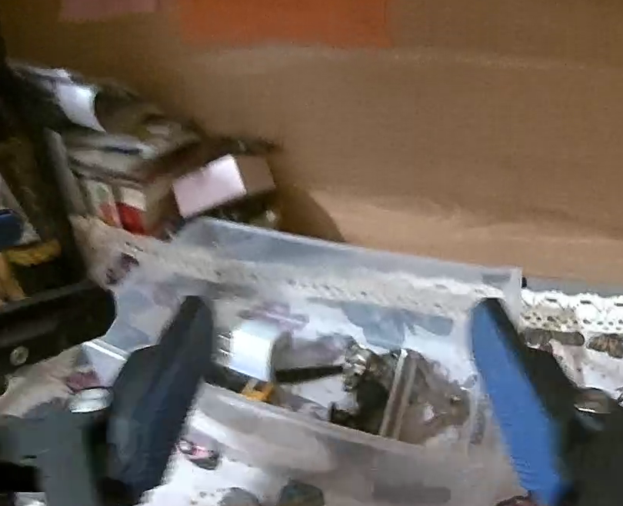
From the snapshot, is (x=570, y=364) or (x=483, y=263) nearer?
(x=570, y=364)

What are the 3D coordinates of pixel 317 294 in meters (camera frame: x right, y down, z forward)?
(0.005, 0.036, 0.411)

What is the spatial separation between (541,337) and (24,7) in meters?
0.669

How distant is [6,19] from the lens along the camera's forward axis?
477 mm

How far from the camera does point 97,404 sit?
0.083 meters

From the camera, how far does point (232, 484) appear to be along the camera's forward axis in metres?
0.258

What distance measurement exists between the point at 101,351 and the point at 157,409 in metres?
0.207

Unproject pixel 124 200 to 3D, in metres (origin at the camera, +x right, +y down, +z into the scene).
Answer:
(-0.172, -0.045, 0.414)

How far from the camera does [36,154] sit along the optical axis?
356mm

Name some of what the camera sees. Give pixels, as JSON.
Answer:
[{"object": "bin", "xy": [374, 276]}]

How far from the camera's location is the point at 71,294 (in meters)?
0.125

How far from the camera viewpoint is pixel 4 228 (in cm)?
18.3

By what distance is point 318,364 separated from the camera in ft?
1.132

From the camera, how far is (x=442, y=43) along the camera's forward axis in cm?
35.4

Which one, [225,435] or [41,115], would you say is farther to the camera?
[41,115]

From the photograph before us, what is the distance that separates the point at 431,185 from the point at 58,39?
0.460 m

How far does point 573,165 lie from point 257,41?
12.18 inches

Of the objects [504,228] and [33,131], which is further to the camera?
[504,228]
